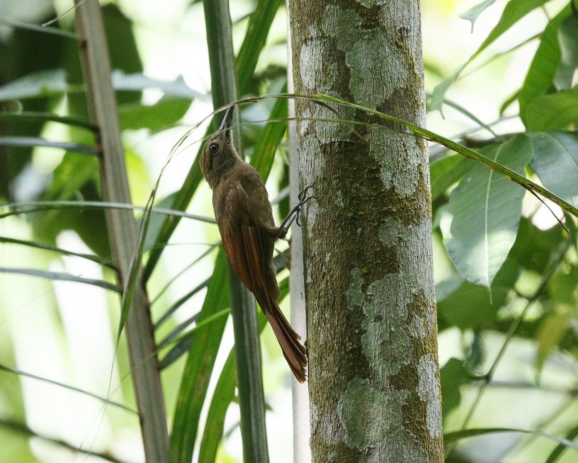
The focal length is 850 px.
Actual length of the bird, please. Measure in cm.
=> 20.8
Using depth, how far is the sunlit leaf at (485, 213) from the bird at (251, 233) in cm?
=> 19.2
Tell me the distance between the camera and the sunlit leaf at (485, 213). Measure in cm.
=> 49.9
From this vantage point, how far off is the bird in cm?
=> 62.8
